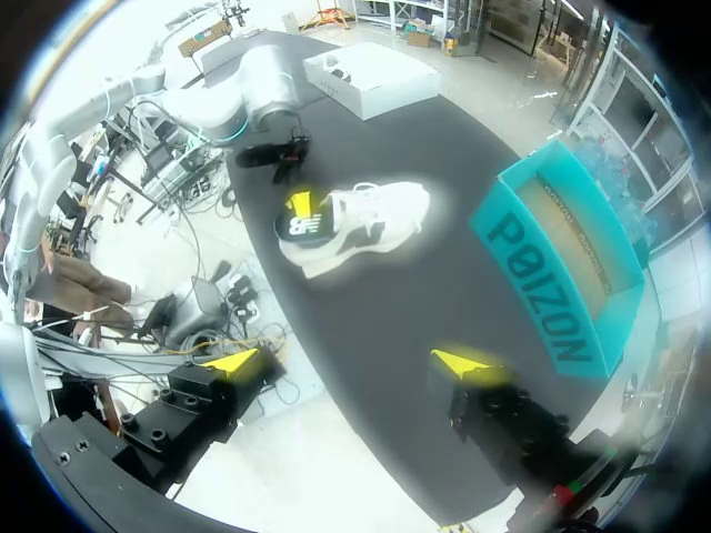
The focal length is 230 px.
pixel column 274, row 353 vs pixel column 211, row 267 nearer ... pixel column 274, row 353
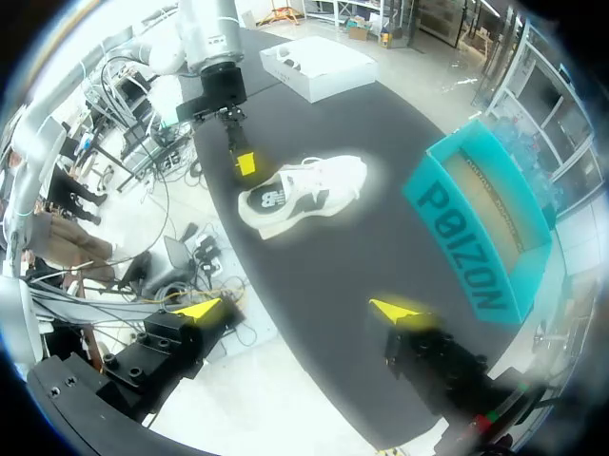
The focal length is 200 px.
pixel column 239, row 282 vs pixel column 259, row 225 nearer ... pixel column 259, row 225
